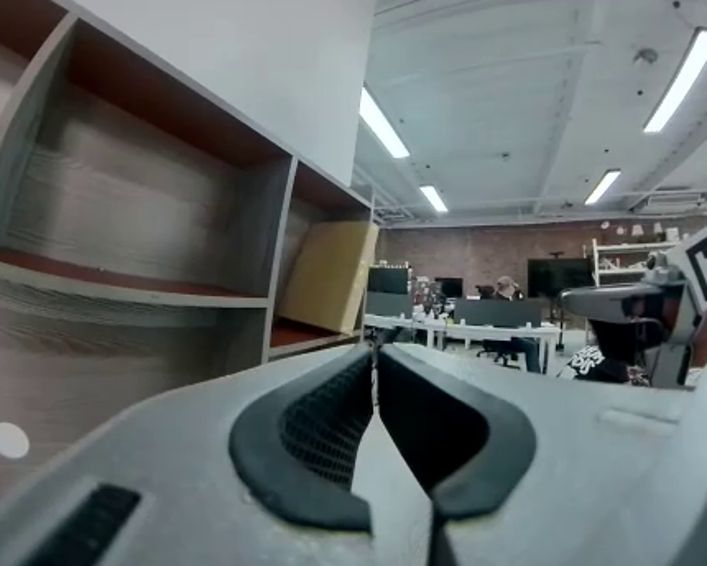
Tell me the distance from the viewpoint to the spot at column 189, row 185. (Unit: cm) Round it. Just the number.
32
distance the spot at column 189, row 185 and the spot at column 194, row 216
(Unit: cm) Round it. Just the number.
5
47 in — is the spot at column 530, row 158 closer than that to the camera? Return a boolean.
False
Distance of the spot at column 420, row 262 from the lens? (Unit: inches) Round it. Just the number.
199
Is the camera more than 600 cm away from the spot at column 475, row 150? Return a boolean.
False
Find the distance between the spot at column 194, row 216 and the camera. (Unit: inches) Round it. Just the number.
13
